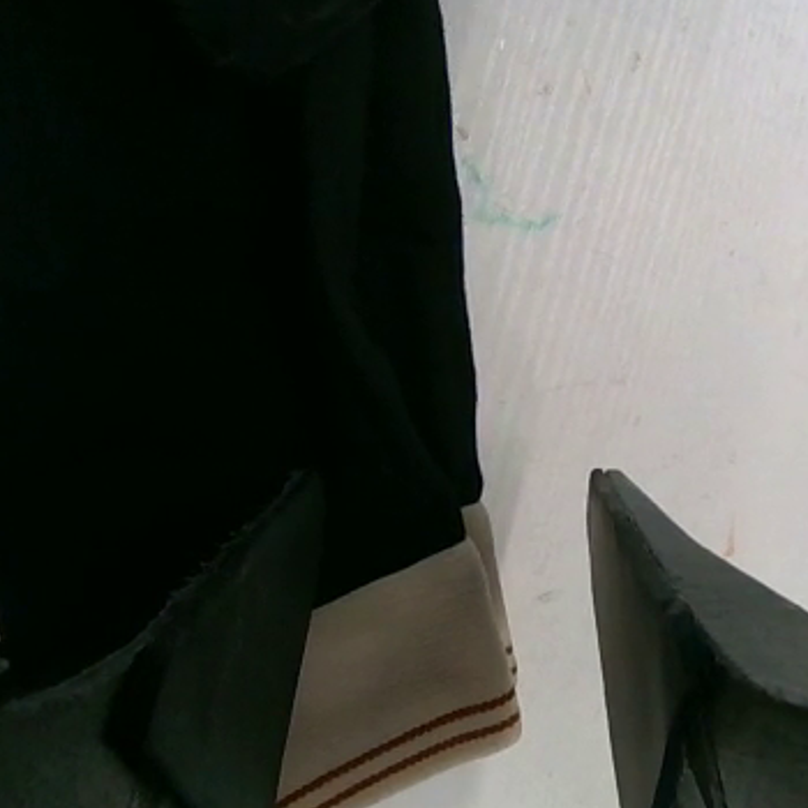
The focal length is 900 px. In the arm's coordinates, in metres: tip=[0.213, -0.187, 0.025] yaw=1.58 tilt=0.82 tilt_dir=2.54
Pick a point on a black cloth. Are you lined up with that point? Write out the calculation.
Black cloth: pixel (190, 264)
Going straight down, the gripper lands at: (446, 478)
Error right in the image ≈ -0.039 m
Error up in the image ≈ 0.037 m
Image right, in the arm's axes = (cos(yaw), sin(yaw)) = (cos(1.58), sin(1.58)) = (-0.009, 1.000)
Image up, in the arm's axes = (-sin(yaw), cos(yaw)) = (-1.000, -0.009)
Move = error right × image right + error up × image up = -0.039 × (-0.009, 1.000) + 0.037 × (-1.000, -0.009) = (-0.037, -0.039) m
Goal = tip + move = (0.213, -0.187) + (-0.037, -0.039) = (0.176, -0.226) m
Distance to move = √((-0.037)² + (-0.039)²) = 0.054 m
Lined up (within 0.02 m)? 0.054 ≥ 0.02, so no
